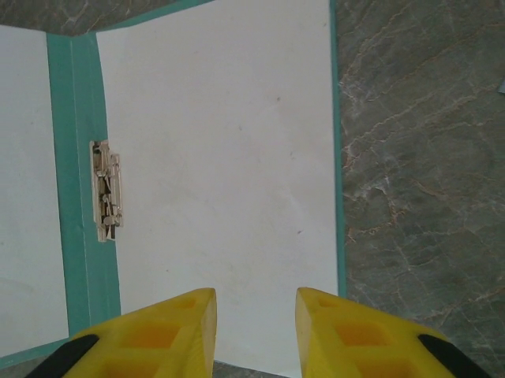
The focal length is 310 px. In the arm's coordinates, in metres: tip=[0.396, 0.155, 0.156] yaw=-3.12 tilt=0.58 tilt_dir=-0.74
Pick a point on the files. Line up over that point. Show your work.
Files: pixel (221, 157)
Spot straight below the gripper: (340, 224)
Error right in the image ~ -0.093 m
Error up in the image ~ 0.049 m
Image right, in the arm's axes = (cos(yaw), sin(yaw)) = (cos(-3.12), sin(-3.12)) = (-1.000, -0.022)
Image up, in the arm's axes = (-sin(yaw), cos(yaw)) = (0.022, -1.000)
Move = error right * image right + error up * image up = -0.093 * (-1.000, -0.022) + 0.049 * (0.022, -1.000) = (0.094, -0.047) m
New position = tip + move = (0.396, 0.155) + (0.094, -0.047) = (0.490, 0.108) m
Distance to move = sqrt(0.094**2 + (-0.047)**2) = 0.105 m
Lined up before the move (within 0.02 m)? 0.105 >= 0.02, so no
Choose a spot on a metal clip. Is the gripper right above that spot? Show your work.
Metal clip: pixel (104, 192)
Spot straight below the gripper: (340, 224)
Error right in the image ~ -0.223 m
Error up in the image ~ 0.016 m
Image right, in the arm's axes = (cos(yaw), sin(yaw)) = (cos(-3.12), sin(-3.12)) = (-1.000, -0.022)
Image up, in the arm's axes = (-sin(yaw), cos(yaw)) = (0.022, -1.000)
Move = error right * image right + error up * image up = -0.223 * (-1.000, -0.022) + 0.016 * (0.022, -1.000) = (0.223, -0.011) m
New position = tip + move = (0.396, 0.155) + (0.223, -0.011) = (0.619, 0.144) m
Distance to move = sqrt(0.223**2 + (-0.011)**2) = 0.223 m
Lined up (within 0.02 m)? 0.223 >= 0.02, so no
